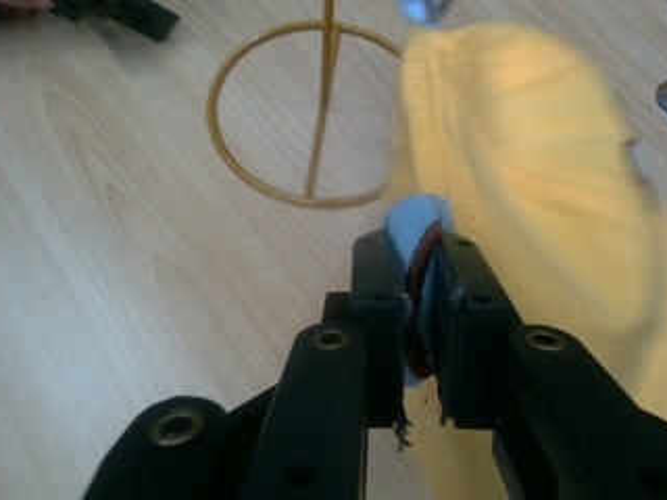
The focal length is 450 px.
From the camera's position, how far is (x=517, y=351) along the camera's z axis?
6.7 centimetres

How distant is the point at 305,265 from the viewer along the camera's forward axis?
27.9cm

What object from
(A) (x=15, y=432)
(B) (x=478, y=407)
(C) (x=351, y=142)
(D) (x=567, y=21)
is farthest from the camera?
(D) (x=567, y=21)

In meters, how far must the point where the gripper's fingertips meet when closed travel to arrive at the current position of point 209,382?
0.176

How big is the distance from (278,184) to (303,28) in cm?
13.8

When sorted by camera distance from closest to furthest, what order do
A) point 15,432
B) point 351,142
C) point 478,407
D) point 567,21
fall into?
1. point 478,407
2. point 15,432
3. point 351,142
4. point 567,21

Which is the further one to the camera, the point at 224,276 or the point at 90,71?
the point at 90,71

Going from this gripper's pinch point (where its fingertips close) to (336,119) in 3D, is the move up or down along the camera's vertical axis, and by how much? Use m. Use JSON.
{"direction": "up", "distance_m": 0.098}

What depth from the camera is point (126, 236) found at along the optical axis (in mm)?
283

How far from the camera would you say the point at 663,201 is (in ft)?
0.996

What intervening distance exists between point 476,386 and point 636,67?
390mm

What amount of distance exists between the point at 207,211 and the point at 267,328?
0.085 m

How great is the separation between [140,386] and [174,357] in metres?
0.022

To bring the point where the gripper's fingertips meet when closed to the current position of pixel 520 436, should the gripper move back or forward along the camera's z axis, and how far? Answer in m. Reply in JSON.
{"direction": "back", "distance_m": 0.043}

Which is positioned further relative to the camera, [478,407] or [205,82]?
[205,82]

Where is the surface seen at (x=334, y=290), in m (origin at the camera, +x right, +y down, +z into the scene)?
(0.001, 0.024, 0.273)

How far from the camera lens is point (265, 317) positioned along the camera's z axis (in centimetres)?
26.6

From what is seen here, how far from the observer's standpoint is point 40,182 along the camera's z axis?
0.295 metres

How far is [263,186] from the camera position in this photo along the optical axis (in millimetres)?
293

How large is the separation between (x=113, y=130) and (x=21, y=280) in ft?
0.360

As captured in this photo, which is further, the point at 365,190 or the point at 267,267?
the point at 365,190

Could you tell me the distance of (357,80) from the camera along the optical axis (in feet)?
1.095

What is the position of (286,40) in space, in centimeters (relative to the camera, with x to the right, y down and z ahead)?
(-3.5, -15.9, 34.5)

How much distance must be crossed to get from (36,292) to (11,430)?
0.239 ft

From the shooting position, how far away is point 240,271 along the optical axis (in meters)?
0.276

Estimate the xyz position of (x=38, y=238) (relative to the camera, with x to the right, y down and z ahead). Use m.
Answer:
(-0.174, -0.007, 0.281)

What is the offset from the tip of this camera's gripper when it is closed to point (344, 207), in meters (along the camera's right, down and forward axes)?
(-0.009, -0.034, 0.183)
